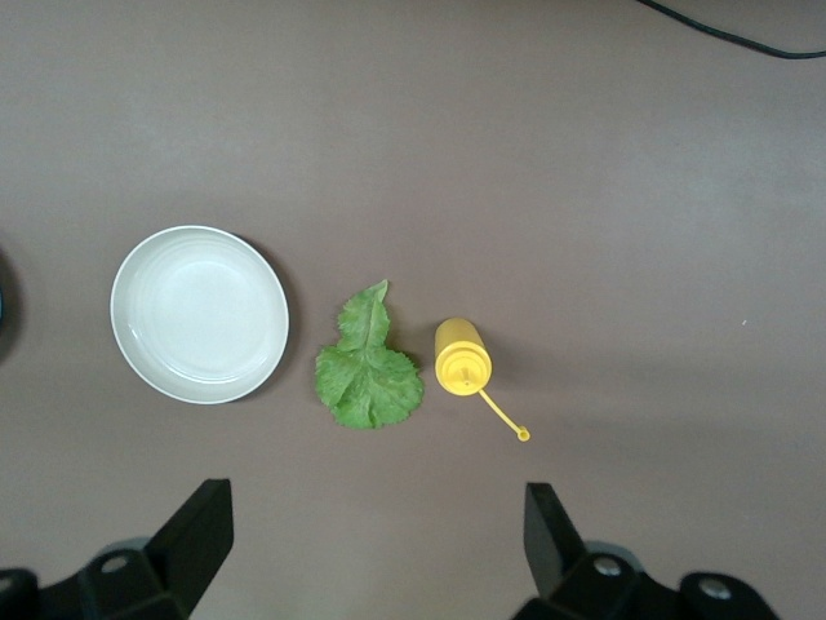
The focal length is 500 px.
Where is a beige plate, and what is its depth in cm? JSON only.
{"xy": [200, 314], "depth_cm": 56.4}
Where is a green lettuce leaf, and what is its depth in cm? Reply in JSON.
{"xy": [368, 368], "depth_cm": 55.6}
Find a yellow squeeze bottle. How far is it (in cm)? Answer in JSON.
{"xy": [461, 358], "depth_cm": 41.4}
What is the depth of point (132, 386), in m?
0.587
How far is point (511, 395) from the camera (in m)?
0.571
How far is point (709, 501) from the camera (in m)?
0.582
